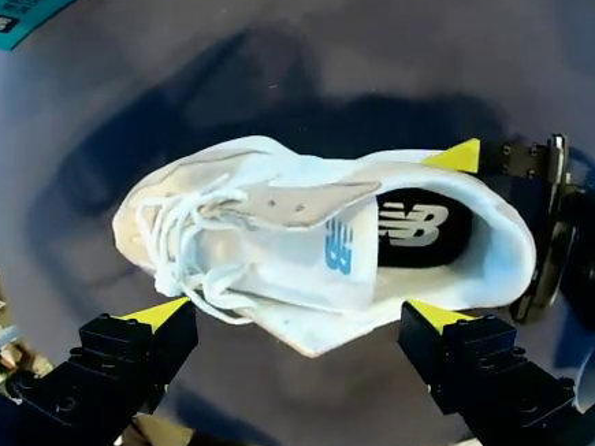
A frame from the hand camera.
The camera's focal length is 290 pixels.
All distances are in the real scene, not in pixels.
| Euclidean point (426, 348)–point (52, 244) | 44.5 centimeters |
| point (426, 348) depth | 8.6 centimeters |
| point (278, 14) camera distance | 18.8 centimeters |
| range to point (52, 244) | 30.1 centimeters |
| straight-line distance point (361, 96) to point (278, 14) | 9.7 centimeters |
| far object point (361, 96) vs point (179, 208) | point (361, 96) |
